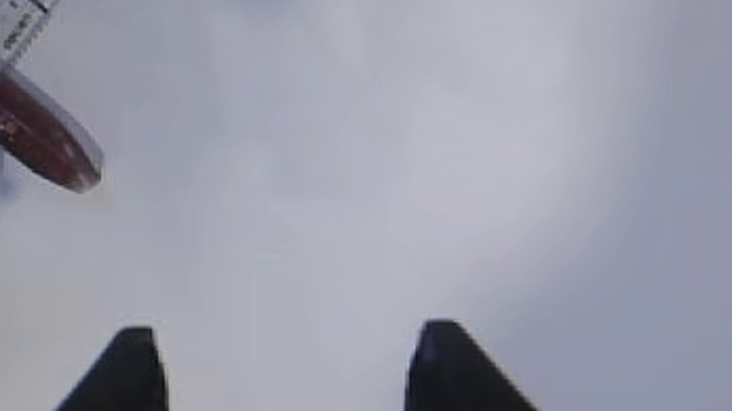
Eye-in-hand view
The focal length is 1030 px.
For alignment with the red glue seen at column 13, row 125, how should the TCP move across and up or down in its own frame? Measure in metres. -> Move the gripper 0.067 metres left and 0.037 metres down.
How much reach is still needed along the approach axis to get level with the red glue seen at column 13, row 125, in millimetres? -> 152 millimetres or so.
